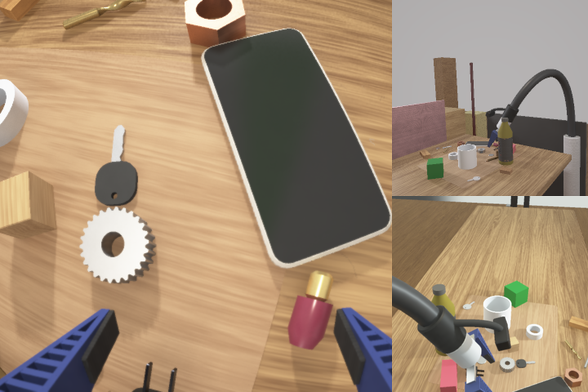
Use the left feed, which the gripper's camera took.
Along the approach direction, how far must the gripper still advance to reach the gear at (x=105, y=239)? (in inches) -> About 1.4 inches.
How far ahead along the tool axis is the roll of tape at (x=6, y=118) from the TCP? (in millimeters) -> Close to 73 millimeters.
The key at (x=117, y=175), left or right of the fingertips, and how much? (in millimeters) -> Probably 63 millimeters left.
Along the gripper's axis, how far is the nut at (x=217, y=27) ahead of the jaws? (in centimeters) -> 9.3 centimeters in the pointing direction.
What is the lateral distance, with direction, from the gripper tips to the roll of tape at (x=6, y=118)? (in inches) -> 5.9 inches left, roughly.
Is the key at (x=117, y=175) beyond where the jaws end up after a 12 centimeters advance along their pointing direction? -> nope
